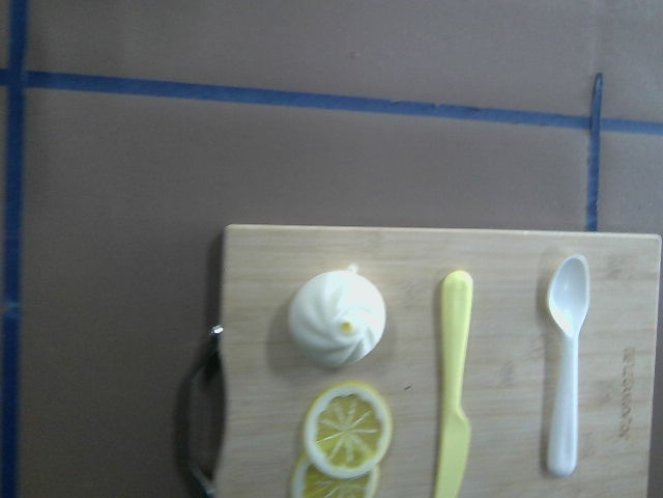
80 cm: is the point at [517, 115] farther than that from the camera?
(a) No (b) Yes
a
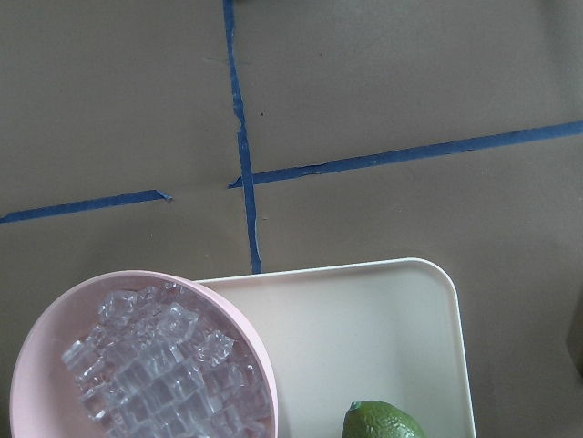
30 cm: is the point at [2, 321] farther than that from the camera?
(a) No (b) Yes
b
